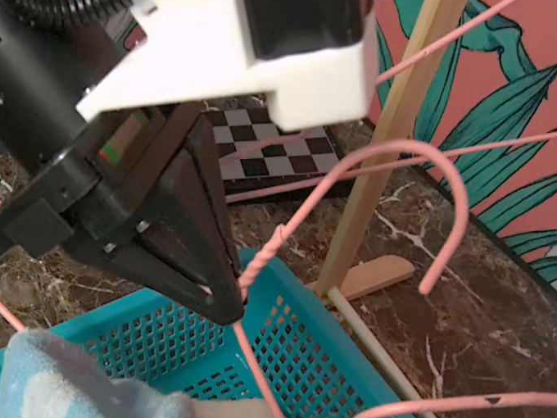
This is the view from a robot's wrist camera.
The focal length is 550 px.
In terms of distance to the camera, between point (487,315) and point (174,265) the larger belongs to point (487,315).
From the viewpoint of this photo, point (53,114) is 7in away.
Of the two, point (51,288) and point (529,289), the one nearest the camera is point (51,288).
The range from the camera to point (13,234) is 7in.
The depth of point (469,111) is 30in.
